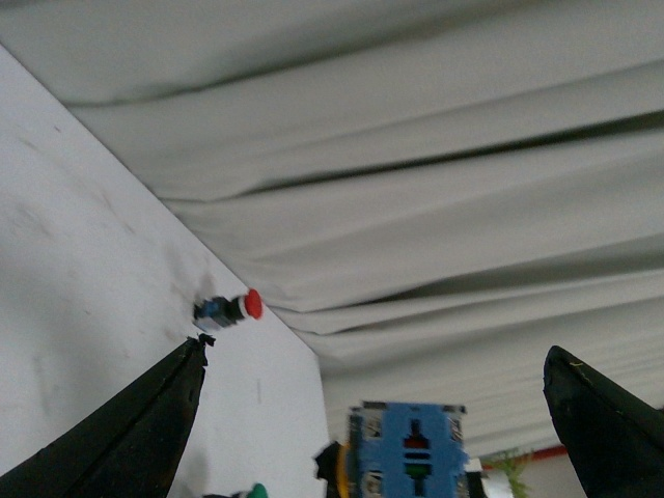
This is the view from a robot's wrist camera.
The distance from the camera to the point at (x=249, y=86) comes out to 33cm.
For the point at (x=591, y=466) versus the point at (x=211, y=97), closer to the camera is the point at (x=591, y=466).
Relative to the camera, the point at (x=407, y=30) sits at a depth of 32cm.
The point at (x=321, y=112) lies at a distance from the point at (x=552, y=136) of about 25cm.
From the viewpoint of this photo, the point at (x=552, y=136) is 43cm away.
